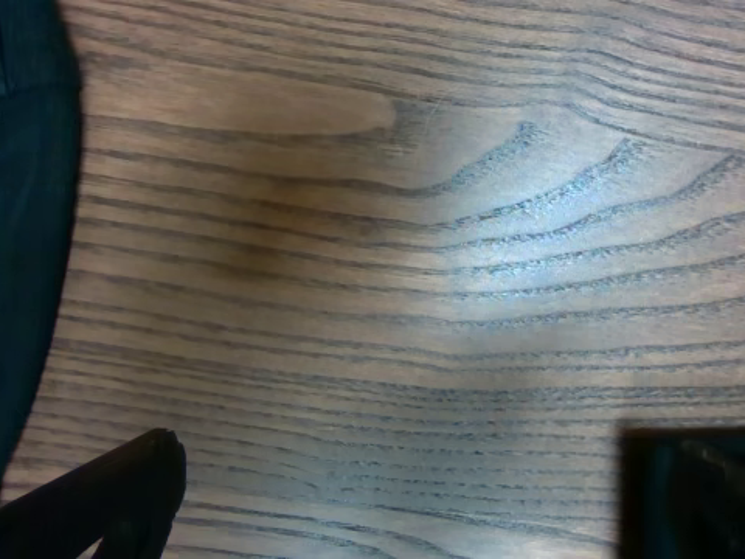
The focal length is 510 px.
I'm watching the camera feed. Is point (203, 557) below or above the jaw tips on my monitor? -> In the image, point (203, 557) is below the jaw tips.
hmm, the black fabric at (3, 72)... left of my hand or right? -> With the gripper as reference, the black fabric sits to the left.
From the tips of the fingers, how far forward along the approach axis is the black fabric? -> In the gripper's forward direction, the gap from the tips to the black fabric measures 6.9 cm.
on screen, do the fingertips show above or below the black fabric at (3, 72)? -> In the picture, the fingertips are below the black fabric at (3, 72).
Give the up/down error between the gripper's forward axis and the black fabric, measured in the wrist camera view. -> On the wrist cam picture, the black fabric is away from where the fingers aim, vertically, by 6.4 cm up.
